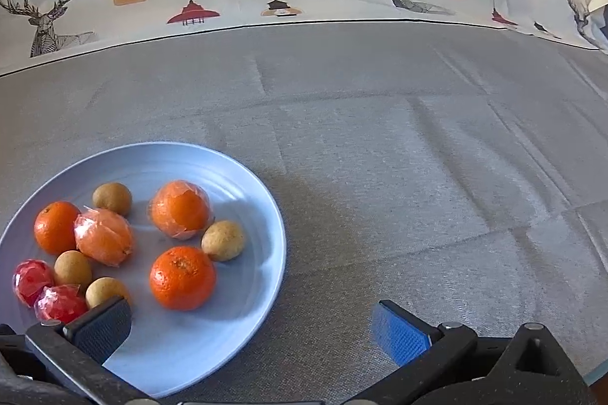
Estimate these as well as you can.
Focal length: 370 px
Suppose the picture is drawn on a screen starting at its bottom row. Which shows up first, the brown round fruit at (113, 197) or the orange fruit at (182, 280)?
The orange fruit
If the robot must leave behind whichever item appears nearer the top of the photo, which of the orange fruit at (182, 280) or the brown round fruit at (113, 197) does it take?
The orange fruit
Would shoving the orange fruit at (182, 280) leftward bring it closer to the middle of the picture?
No
